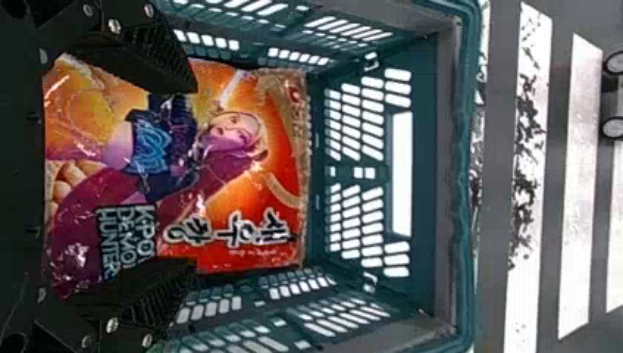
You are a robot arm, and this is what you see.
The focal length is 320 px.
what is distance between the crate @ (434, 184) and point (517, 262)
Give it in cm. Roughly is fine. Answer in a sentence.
A straight line from the crate @ (434, 184) to point (517, 262) would be 224 cm long.
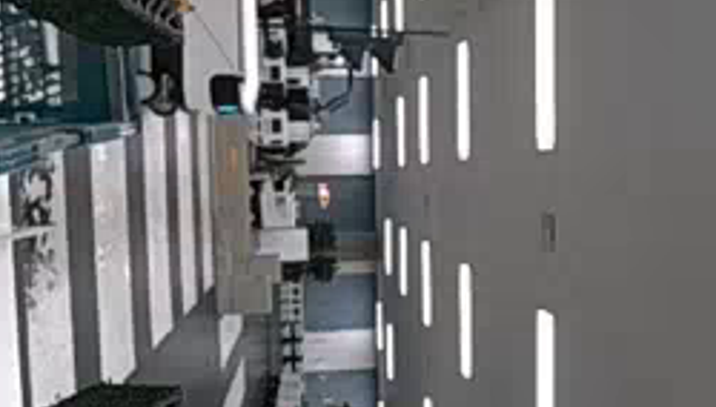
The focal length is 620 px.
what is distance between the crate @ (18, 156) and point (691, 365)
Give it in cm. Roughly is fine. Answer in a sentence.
A straight line from the crate @ (18, 156) to point (691, 365) would be 293 cm long.
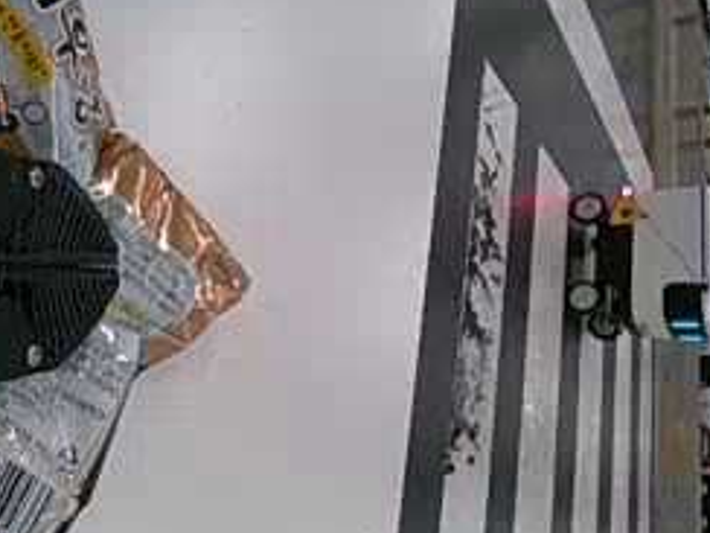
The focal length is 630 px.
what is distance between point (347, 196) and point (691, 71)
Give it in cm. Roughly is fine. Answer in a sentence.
A straight line from point (347, 196) to point (691, 71) would be 631 cm long.
